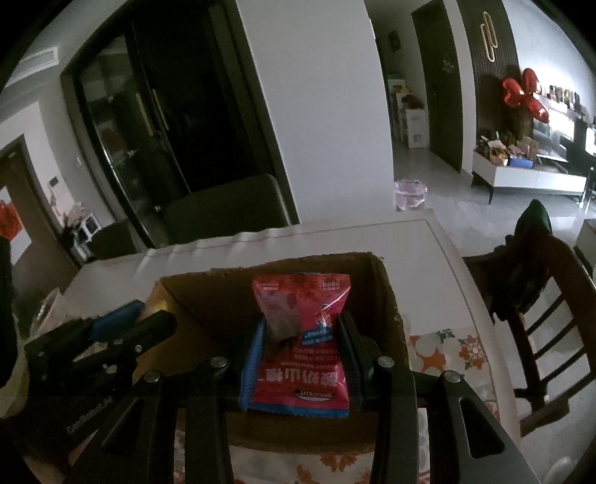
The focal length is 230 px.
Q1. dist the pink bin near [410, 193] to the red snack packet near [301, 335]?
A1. 157.6 cm

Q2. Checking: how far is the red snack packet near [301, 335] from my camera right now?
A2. 10.8 cm

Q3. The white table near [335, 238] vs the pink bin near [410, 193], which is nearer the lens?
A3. the white table

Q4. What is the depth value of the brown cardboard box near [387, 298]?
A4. 15.6 cm

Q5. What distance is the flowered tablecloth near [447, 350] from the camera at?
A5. 23.4 cm

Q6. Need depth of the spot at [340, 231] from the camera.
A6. 47.2 cm

